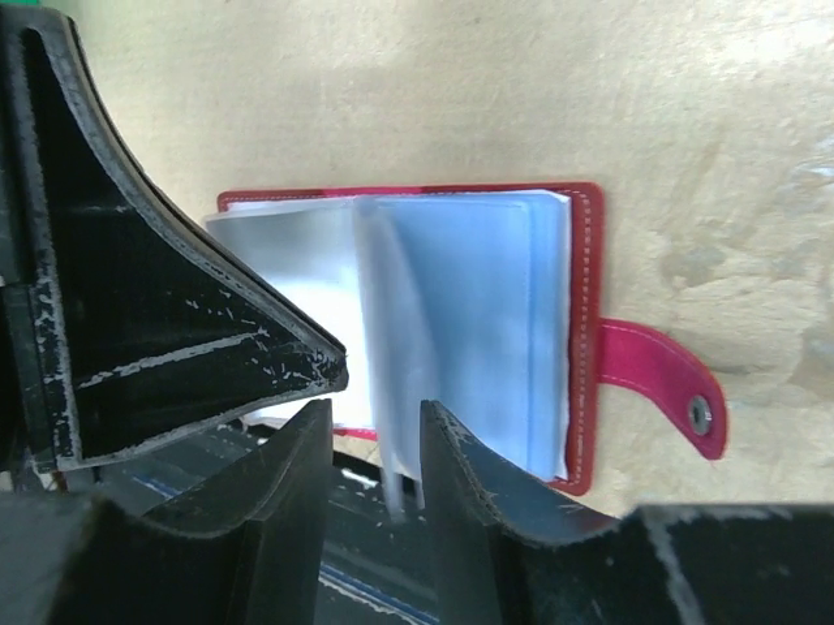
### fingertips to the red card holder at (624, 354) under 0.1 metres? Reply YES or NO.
YES

